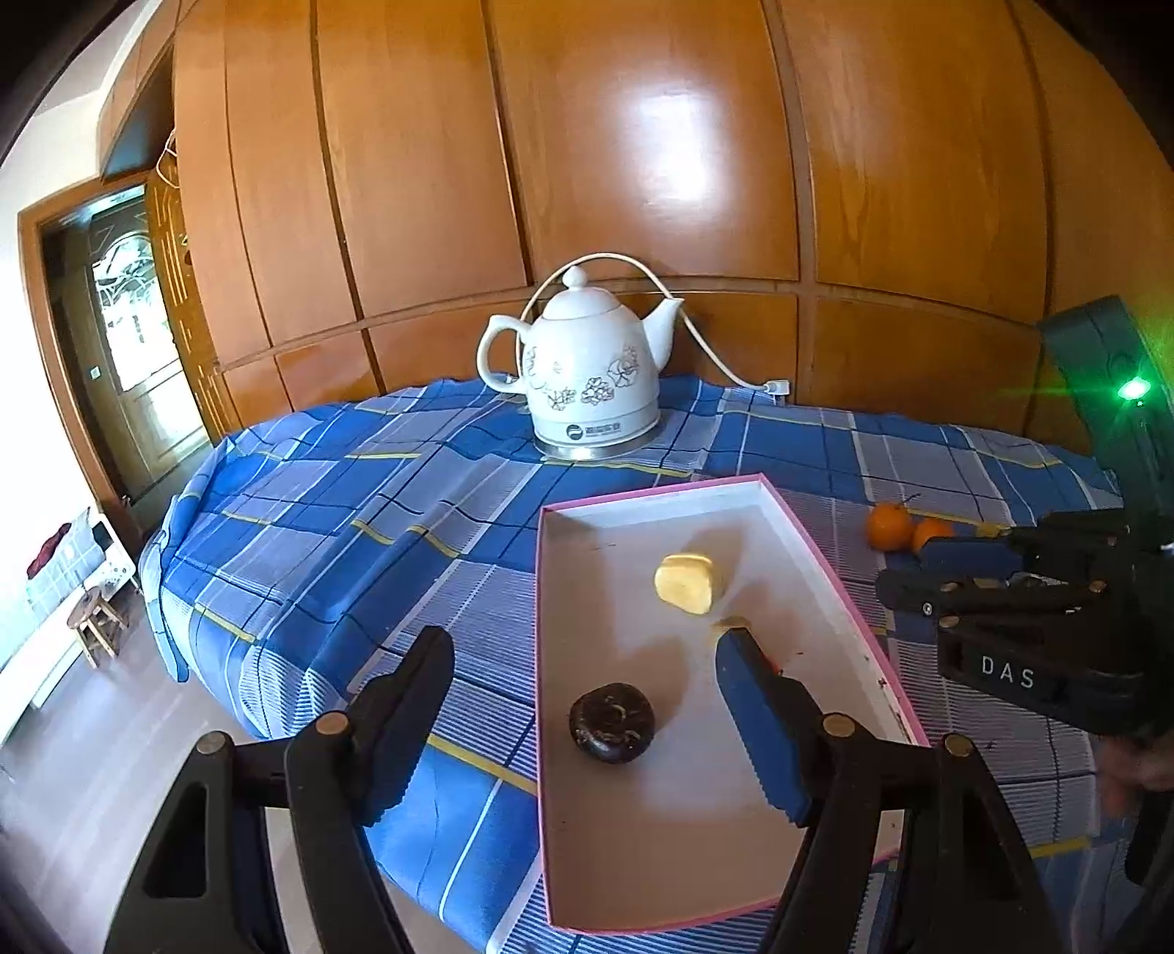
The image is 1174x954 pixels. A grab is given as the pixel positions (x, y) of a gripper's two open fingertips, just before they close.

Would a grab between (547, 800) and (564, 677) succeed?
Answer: No

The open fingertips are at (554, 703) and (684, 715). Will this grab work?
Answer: No

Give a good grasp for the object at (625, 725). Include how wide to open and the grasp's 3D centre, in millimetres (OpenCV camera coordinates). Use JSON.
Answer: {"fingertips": [[617, 674], [618, 800]], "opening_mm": 79, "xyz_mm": [18, 118, 220]}

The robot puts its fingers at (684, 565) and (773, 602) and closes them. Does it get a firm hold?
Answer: No

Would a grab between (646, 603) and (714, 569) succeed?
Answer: Yes

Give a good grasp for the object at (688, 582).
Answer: [[643, 604], [726, 570]]

